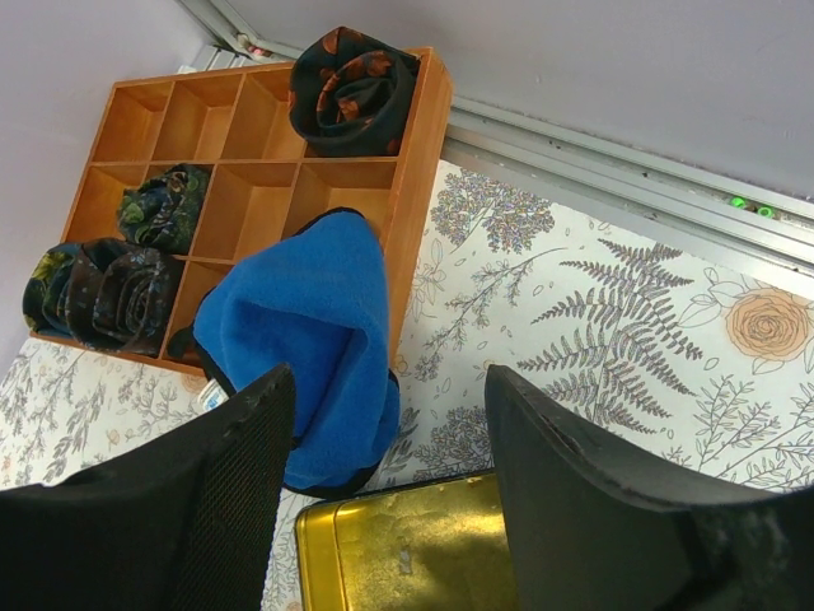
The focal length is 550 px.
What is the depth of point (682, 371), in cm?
31.6
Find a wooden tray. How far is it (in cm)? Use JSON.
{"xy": [204, 120], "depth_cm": 53.1}
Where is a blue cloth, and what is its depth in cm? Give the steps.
Position in the image: (293, 311)
Endpoints: (262, 251), (386, 448)
Size in pixels = sqrt((386 - 262)**2 + (448 - 251)**2) = 233 px
Physical size ~ 13.7 cm
Depth = focal length * physical size / size in pixels = 550 * 13.7 / 233 = 32.3 cm
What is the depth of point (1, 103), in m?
0.479
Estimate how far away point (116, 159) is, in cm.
54.1
